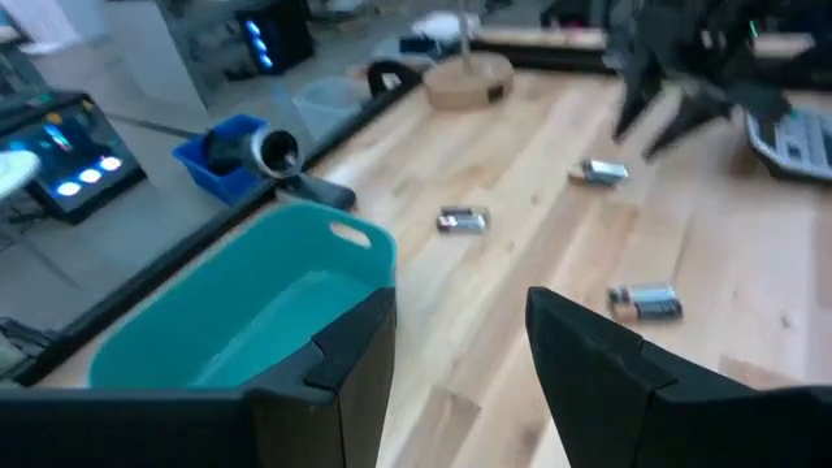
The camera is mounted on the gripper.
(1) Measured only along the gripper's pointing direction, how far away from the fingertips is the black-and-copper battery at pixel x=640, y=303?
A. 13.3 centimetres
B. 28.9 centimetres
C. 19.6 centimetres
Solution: C. 19.6 centimetres
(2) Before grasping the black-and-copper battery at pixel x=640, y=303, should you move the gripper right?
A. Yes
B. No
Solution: A. Yes
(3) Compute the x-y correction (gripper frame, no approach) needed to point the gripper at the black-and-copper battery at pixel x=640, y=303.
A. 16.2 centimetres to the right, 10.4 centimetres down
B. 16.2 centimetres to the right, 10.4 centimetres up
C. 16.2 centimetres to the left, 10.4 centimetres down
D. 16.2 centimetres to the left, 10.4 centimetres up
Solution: A. 16.2 centimetres to the right, 10.4 centimetres down
